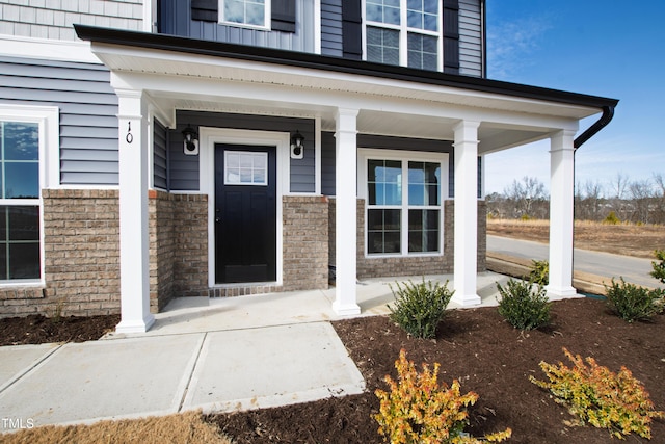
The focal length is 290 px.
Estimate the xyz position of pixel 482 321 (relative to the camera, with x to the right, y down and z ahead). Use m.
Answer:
(1.70, 1.13, 3.34)

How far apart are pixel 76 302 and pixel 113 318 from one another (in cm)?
50

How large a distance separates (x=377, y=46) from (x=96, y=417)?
5848 mm

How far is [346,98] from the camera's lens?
3453 millimetres

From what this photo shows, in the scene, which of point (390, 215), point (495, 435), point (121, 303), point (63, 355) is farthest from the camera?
point (390, 215)

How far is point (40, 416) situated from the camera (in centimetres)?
185

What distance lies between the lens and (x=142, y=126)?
3014 mm

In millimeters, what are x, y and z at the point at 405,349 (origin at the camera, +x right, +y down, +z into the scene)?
(665, 1160, 2670)

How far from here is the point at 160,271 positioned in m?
3.66

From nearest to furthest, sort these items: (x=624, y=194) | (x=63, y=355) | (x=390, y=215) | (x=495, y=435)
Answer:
1. (x=495, y=435)
2. (x=63, y=355)
3. (x=390, y=215)
4. (x=624, y=194)

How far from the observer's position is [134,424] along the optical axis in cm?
177

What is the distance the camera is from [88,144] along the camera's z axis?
3459 millimetres

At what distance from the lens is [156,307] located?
355 centimetres

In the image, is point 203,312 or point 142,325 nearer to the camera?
point 142,325

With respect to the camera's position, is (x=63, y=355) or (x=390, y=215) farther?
(x=390, y=215)

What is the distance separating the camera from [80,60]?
3398mm

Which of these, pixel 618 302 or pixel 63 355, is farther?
pixel 618 302

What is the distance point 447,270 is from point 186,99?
520 cm

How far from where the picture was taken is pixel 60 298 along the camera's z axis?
134 inches

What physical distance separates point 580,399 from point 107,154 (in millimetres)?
4948

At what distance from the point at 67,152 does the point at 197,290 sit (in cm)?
228

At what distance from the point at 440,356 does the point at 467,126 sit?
285 cm

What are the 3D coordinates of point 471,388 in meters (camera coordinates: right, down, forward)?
(1.02, 1.22, 2.16)
